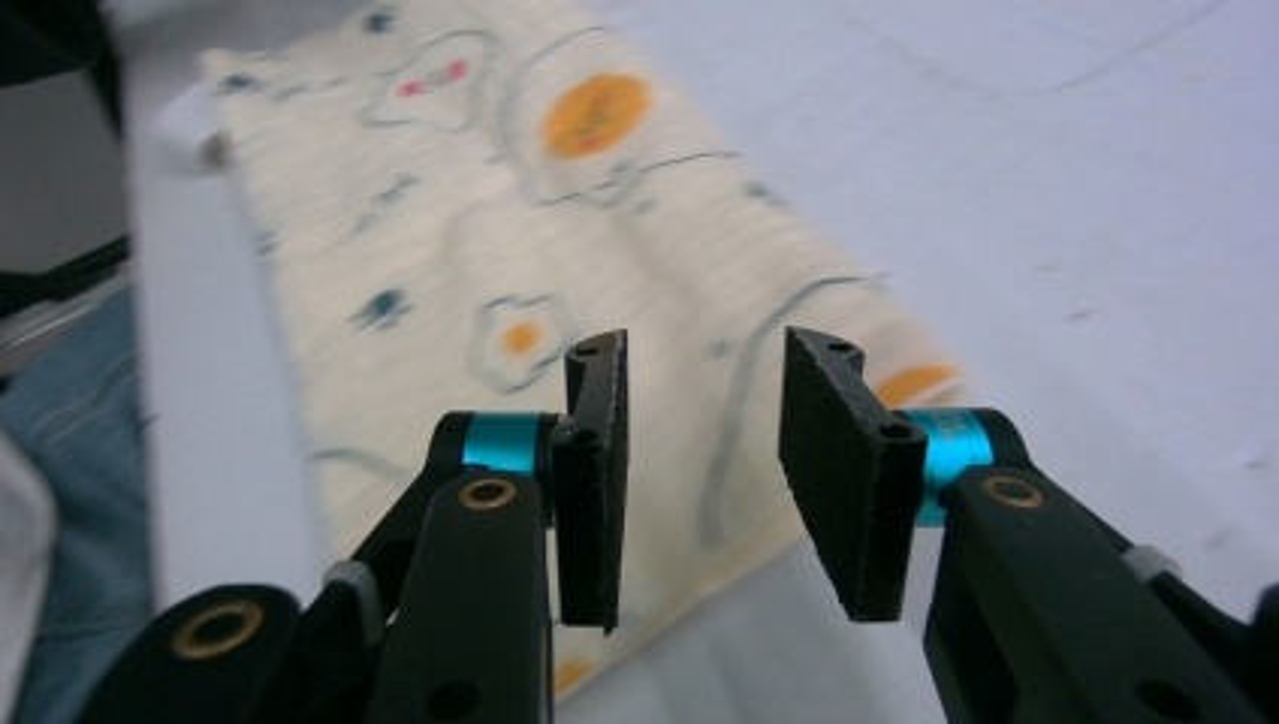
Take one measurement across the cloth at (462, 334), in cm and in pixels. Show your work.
True size ≈ 15.8 cm
Endpoints: (317, 472), (696, 113)
Size in pixels = √((696 − 317)² + (472 − 113)²) = 522 px
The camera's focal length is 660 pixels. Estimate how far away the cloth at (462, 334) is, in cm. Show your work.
Distance = focal length × true size ÷ size in pixels = 660 × 15.8 ÷ 522 = 20.0 cm
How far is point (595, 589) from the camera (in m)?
0.07
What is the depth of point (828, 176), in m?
0.19
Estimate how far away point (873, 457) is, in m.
0.07
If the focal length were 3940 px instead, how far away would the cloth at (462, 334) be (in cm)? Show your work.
Distance = focal length × true size ÷ size in pixels = 3940 × 15.8 ÷ 522 = 119.3 cm
